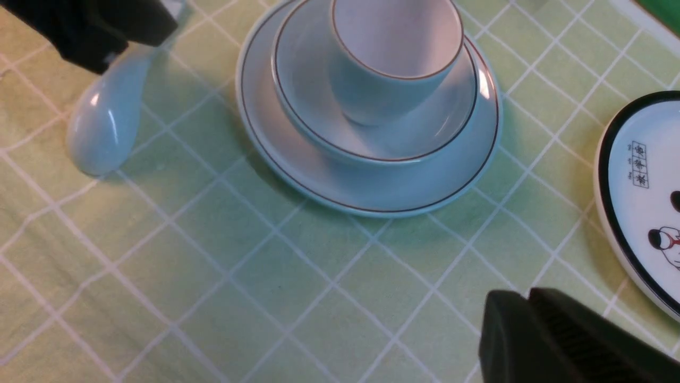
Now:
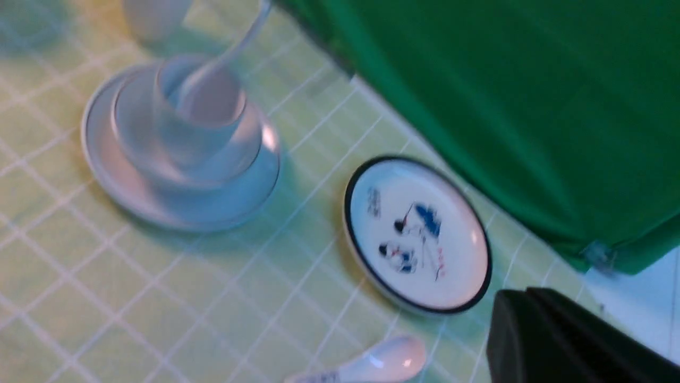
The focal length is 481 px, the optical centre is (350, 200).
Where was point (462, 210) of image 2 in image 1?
out of view
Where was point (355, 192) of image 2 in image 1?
[613, 151]
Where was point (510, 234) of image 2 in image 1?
out of view
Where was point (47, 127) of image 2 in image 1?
[199, 78]
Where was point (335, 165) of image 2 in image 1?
[574, 108]
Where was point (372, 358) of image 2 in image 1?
out of view
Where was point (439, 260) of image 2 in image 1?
out of view
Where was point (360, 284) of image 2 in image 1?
[620, 289]
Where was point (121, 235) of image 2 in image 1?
[290, 221]
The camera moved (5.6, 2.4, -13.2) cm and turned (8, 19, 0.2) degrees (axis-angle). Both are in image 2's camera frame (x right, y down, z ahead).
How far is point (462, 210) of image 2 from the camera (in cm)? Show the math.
Same point in image 1: out of view, so can't triangulate
Depth ≈ 57.5 cm
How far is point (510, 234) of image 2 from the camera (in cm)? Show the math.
Same point in image 1: out of view, so can't triangulate
Depth ≈ 61.5 cm
